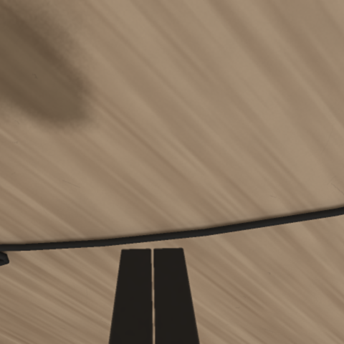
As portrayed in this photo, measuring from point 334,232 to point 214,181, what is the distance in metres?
0.069

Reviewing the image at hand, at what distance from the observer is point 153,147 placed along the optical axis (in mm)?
183

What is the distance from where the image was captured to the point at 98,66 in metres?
0.161

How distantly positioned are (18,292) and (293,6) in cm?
20.2

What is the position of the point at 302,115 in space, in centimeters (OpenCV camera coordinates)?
(5.3, -2.3, 17.4)

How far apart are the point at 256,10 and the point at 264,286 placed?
150mm

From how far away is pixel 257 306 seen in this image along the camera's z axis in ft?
0.814

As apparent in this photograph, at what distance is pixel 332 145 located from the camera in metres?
0.183

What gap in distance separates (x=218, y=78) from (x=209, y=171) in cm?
4.4

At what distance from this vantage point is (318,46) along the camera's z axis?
15.7 centimetres

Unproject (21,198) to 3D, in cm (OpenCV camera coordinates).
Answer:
(-7.1, 1.2, 19.9)

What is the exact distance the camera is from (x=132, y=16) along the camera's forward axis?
0.491 ft

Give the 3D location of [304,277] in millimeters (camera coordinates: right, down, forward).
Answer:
(71, 57, 233)

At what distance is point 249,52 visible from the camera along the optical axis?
0.158 m

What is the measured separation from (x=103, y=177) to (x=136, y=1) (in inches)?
3.08

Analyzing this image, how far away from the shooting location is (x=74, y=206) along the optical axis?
20.2 cm

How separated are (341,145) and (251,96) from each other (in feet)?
0.154

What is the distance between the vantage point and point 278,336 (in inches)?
10.48
